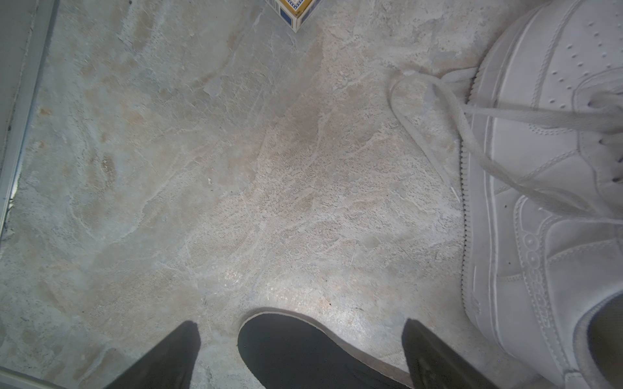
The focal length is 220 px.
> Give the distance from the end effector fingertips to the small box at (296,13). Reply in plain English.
Straight-line range from the fingertips to the small box at (296,13): 8.3 inches.
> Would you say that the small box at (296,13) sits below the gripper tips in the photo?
No.
